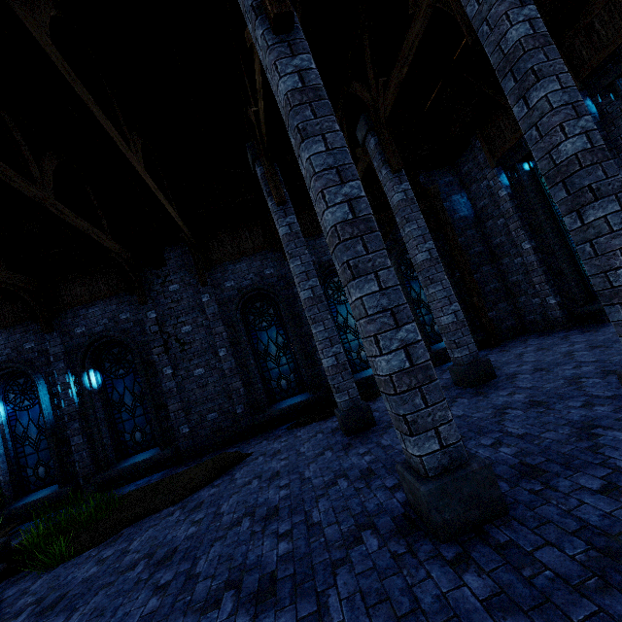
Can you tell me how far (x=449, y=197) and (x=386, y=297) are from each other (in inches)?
429

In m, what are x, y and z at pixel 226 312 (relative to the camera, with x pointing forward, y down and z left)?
(10.66, 0.05, 2.88)

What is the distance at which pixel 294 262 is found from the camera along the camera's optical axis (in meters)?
7.29

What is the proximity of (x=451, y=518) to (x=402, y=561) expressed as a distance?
57cm

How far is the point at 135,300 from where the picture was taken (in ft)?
34.3

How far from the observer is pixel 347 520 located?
3662 mm

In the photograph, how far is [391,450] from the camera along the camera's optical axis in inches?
206

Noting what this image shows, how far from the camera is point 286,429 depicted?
31.4 feet

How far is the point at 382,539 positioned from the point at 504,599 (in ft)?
4.01

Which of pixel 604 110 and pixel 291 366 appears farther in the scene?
pixel 291 366

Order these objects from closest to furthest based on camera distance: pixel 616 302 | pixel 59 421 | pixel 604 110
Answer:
1. pixel 616 302
2. pixel 604 110
3. pixel 59 421

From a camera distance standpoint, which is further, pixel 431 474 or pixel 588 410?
pixel 588 410

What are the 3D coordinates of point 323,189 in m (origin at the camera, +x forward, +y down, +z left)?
(3.31, -1.30, -0.13)

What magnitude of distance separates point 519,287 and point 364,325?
34.7 ft

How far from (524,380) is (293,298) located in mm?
6995

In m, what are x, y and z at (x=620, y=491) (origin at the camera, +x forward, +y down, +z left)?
(2.68, 1.56, -2.67)

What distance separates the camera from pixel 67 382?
9820 mm

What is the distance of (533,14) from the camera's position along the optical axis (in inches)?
155

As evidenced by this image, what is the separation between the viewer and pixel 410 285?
11.8m

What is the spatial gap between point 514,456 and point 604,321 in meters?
7.96

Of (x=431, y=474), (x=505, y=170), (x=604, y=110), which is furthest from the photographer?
(x=505, y=170)

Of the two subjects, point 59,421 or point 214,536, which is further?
point 59,421

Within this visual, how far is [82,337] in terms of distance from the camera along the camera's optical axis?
1013 centimetres
